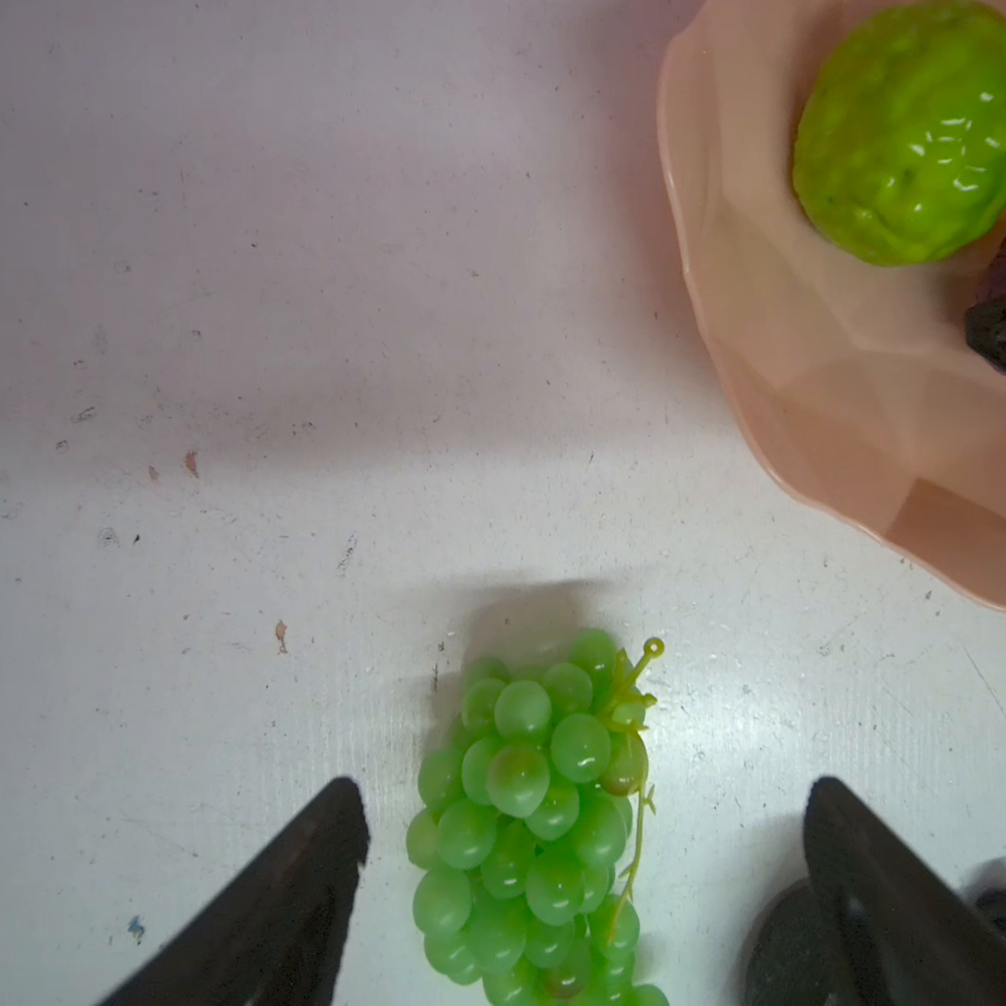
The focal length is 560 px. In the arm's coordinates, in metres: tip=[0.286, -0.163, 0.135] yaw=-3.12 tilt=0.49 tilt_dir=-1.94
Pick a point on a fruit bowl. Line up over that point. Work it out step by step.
Fruit bowl: pixel (877, 417)
Going straight down, the gripper lands at: (510, 632)
Error right in the image ≈ 0.144 m
Error up in the image ≈ 0.078 m
Image right, in the arm's axes = (cos(yaw), sin(yaw)) = (cos(-3.12), sin(-3.12)) = (-1.000, -0.022)
Image up, in the arm's axes = (-sin(yaw), cos(yaw)) = (0.022, -1.000)
Move = error right × image right + error up × image up = 0.144 × (-1.000, -0.022) + 0.078 × (0.022, -1.000) = (-0.142, -0.081) m
New position = tip + move = (0.286, -0.163) + (-0.142, -0.081) = (0.144, -0.244) m
Length of the move = √((-0.142)² + (-0.081)²) = 0.163 m
Lined up already (within 0.02 m)? 0.163 ≥ 0.02, so no
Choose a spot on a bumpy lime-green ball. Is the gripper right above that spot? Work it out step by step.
Bumpy lime-green ball: pixel (927, 116)
Going straight down, the gripper lands at: (510, 632)
Error right in the image ≈ 0.115 m
Error up in the image ≈ 0.153 m
Image right, in the arm's axes = (cos(yaw), sin(yaw)) = (cos(-3.12), sin(-3.12)) = (-1.000, -0.022)
Image up, in the arm's axes = (-sin(yaw), cos(yaw)) = (0.022, -1.000)
Move = error right × image right + error up × image up = 0.115 × (-1.000, -0.022) + 0.153 × (0.022, -1.000) = (-0.112, -0.156) m
New position = tip + move = (0.286, -0.163) + (-0.112, -0.156) = (0.174, -0.319) m
Length of the move = √((-0.112)² + (-0.156)²) = 0.192 m
Lined up (within 0.02 m)? 0.192 ≥ 0.02, so no
